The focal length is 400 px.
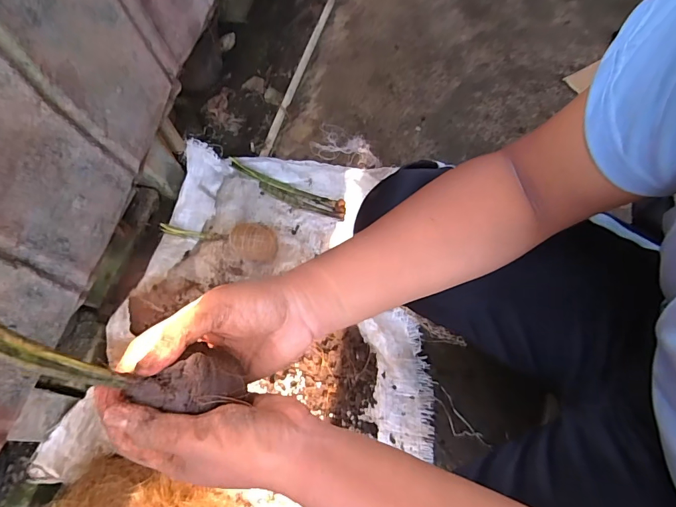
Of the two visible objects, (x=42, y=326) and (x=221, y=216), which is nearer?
(x=42, y=326)

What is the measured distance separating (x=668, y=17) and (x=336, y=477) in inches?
14.07

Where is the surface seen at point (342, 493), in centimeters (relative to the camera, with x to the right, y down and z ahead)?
(0.3, 16.3, 27.2)

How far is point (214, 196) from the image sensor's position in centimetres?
92.2

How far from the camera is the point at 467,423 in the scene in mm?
701

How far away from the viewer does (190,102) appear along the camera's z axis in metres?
0.979

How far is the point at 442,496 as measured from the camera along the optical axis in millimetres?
281

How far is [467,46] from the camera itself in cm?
106.7

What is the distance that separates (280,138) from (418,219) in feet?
2.369

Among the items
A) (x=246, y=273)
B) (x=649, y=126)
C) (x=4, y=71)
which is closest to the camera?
(x=649, y=126)

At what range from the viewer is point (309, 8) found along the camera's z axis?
115.4 cm

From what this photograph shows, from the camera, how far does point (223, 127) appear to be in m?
1.020

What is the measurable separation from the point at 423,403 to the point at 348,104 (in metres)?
0.733

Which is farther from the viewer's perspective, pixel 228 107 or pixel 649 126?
pixel 228 107

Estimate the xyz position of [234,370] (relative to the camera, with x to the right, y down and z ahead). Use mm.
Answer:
(-79, 90, 306)

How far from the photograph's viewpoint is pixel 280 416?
11.54 inches

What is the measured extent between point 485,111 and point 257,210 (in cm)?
60.6

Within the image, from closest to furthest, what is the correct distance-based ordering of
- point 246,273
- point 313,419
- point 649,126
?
point 649,126
point 313,419
point 246,273

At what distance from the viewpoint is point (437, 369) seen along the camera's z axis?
73.1 centimetres

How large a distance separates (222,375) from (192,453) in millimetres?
53

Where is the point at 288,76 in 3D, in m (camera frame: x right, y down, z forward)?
(-0.132, -0.473, 1.072)

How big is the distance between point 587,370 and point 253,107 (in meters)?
0.906

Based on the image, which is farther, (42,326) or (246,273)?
(246,273)
